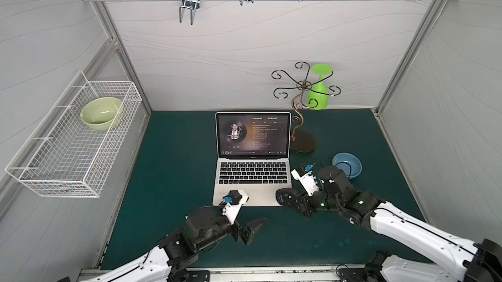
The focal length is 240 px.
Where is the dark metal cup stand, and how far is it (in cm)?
(302, 142), 110.6 cm
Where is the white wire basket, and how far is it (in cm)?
(74, 148), 69.9 cm
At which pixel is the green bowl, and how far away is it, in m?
(98, 114), 0.749 m
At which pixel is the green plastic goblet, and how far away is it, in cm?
(317, 96), 98.0 cm
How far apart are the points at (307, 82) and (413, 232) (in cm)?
56.6
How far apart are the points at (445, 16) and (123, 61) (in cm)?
124.0
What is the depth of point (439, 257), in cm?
45.8
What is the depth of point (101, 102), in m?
0.729
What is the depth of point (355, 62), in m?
1.074
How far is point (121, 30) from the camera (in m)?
0.949
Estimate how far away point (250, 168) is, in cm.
101.4
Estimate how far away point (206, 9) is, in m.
0.884
